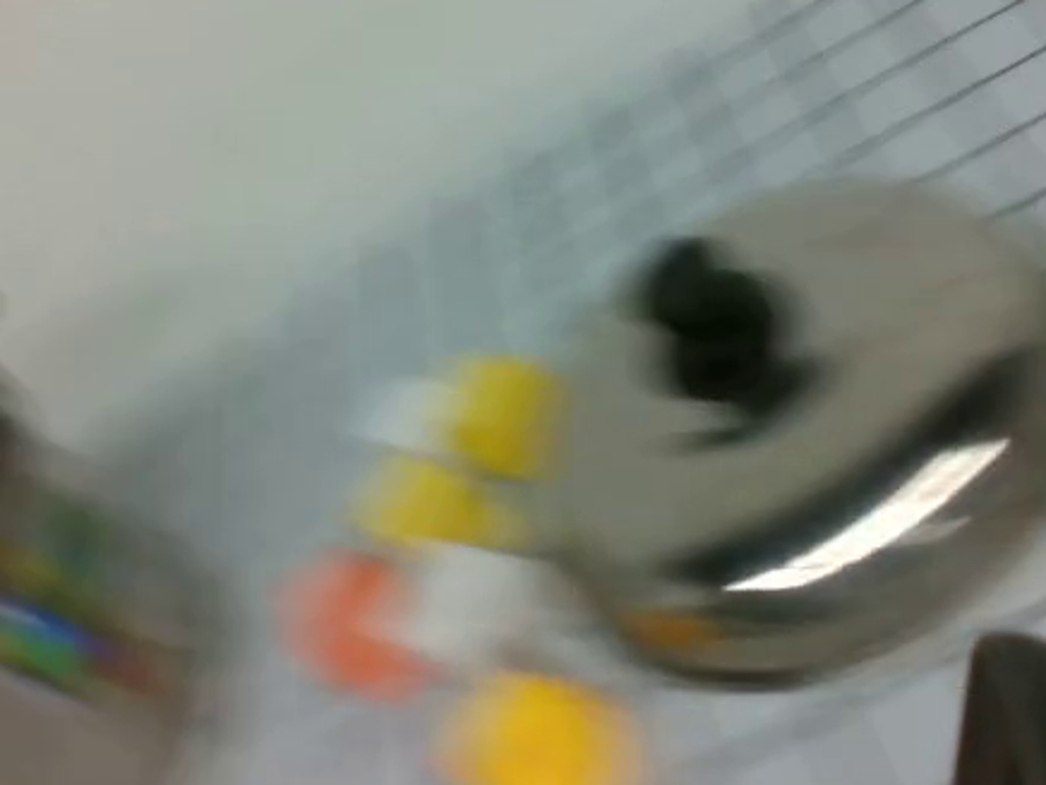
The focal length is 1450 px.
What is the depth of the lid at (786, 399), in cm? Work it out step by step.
Physical span ≈ 18.7 cm
Edges: (559, 529), (1027, 264)
Span in pixels = √((1027 − 559)² + (529 − 264)²) = 538 px
Depth = focal length × physical span / span in pixels = 1450 × 18.7 / 538 = 50.4 cm
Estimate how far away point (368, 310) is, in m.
0.693
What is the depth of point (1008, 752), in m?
0.101
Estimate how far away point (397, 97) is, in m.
0.740
